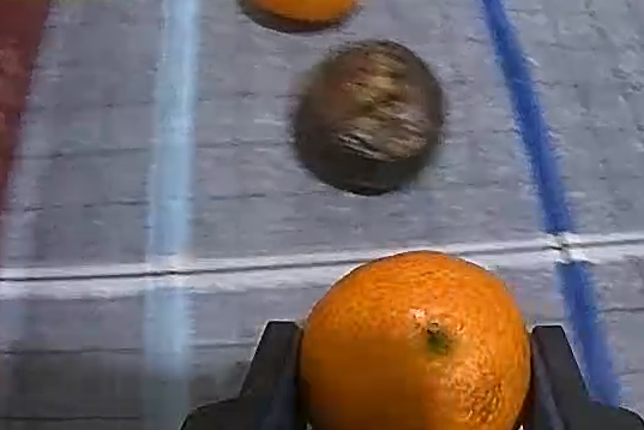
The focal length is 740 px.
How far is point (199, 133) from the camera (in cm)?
20.1
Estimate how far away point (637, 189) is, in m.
0.207
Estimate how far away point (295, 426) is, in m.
0.105
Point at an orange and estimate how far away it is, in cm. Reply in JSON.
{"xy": [414, 368], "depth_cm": 9.9}
